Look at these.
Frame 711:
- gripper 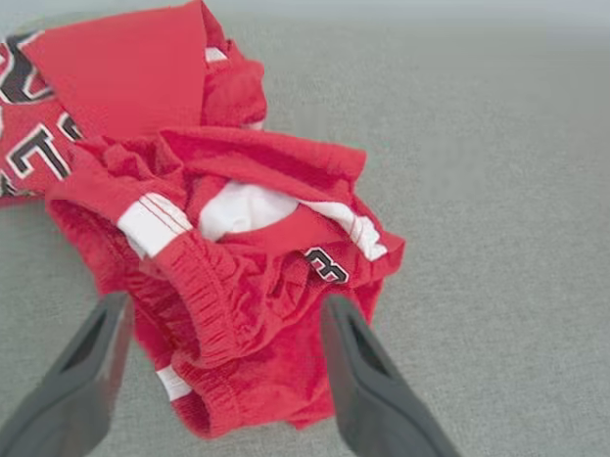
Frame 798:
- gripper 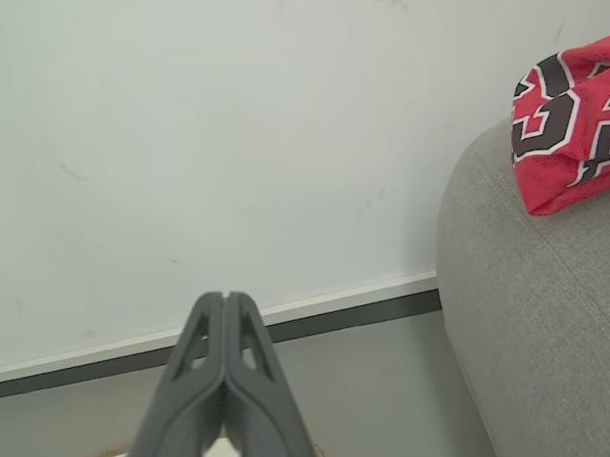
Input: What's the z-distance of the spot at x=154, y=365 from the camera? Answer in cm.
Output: About 77.4cm.
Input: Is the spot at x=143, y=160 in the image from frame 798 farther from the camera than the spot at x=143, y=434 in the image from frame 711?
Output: Yes.
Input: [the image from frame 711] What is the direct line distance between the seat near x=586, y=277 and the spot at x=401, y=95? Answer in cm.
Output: About 19.4cm.
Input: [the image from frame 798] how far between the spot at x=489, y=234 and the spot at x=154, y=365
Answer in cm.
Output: About 60.3cm.
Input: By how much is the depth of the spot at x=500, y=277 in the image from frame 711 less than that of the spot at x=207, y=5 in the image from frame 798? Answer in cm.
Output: 16.5cm.
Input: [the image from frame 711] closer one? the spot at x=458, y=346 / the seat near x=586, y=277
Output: The spot at x=458, y=346.
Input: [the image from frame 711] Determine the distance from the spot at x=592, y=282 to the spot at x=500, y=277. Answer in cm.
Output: About 7.6cm.
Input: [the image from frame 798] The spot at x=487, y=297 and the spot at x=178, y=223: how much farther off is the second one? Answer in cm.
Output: About 26.9cm.
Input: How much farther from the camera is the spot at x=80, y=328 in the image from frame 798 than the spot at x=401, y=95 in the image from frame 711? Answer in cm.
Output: 31.8cm.
